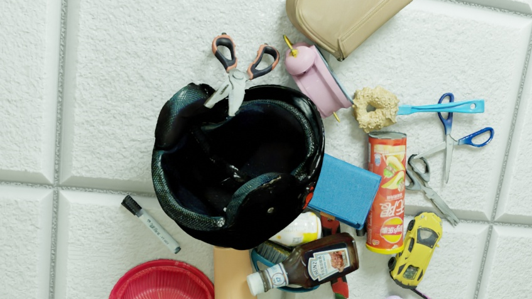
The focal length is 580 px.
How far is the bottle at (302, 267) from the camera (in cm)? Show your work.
Edges: (248, 284), (357, 250)
Real size across the view ≈ 19.8 cm
Size in the image = sqrt((357 - 248)^2 + (284 - 250)^2) = 114 px
Distance from the camera = focal length * real size / size in the image = 580 * 19.8 / 114 = 100.7 cm
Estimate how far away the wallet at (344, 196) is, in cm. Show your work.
Edges: (317, 180), (372, 202)
Real size across the view ≈ 10.5 cm
Size in the image = sqrt((372 - 317)^2 + (202 - 180)^2) = 59 px
Distance from the camera = focal length * real size / size in the image = 580 * 10.5 / 59 = 103.2 cm
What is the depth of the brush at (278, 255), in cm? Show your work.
Edges: (266, 241), (304, 292)
Real size across the view ≈ 11.5 cm
Size in the image = sqrt((304 - 266)^2 + (292 - 241)^2) = 64 px
Distance from the camera = focal length * real size / size in the image = 580 * 11.5 / 64 = 104.2 cm
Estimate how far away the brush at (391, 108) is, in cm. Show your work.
Edges: (357, 122), (484, 100)
Real size across the view ≈ 22.9 cm
Size in the image = sqrt((484 - 357)^2 + (122 - 100)^2) = 129 px
Distance from the camera = focal length * real size / size in the image = 580 * 22.9 / 129 = 103.0 cm
